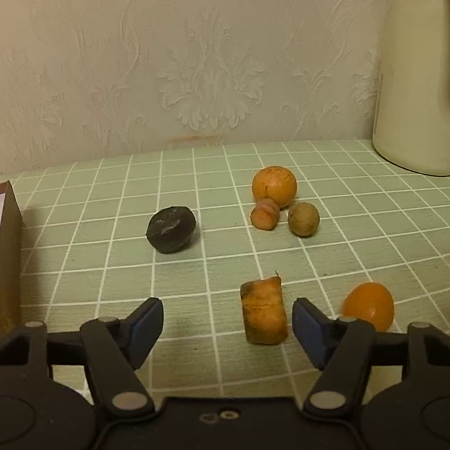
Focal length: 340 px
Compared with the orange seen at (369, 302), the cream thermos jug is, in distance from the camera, farther.
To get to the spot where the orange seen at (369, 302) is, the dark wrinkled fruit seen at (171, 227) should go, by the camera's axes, 11.8 centimeters right, 4.1 centimeters down and 6.8 centimeters back.
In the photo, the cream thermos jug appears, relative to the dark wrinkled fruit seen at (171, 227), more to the right.
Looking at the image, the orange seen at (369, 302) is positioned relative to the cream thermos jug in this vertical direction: down.
